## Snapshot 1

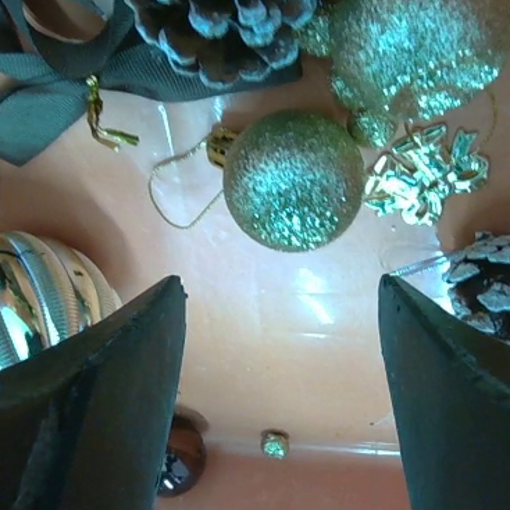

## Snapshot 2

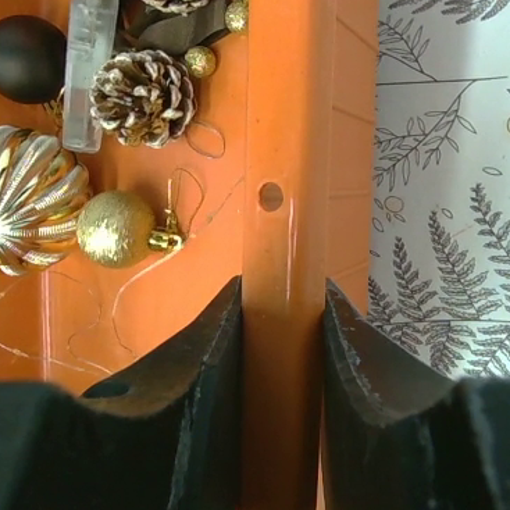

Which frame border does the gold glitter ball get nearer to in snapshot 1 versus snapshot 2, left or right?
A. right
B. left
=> A
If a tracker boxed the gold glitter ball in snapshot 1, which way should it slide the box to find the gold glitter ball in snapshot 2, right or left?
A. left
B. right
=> A
